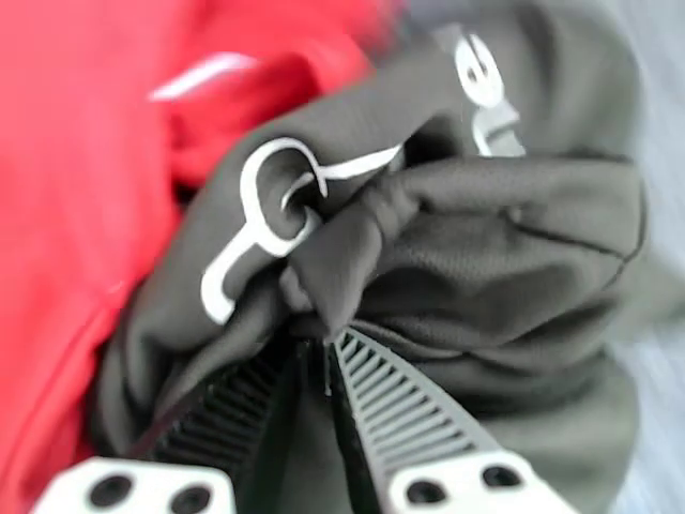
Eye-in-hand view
point (201, 455) observed depth (metres) = 0.083
depth of point (507, 499) (metres) = 0.071
point (452, 182) depth from viewpoint (metres) = 0.117
point (69, 498) z distance from camera (metres) = 0.070
point (131, 493) camera distance (metres) = 0.071
range to point (476, 475) (metres) = 0.074
measured depth of point (461, 432) (metres) = 0.086
point (452, 182) → point (476, 475) length (metres) = 0.067
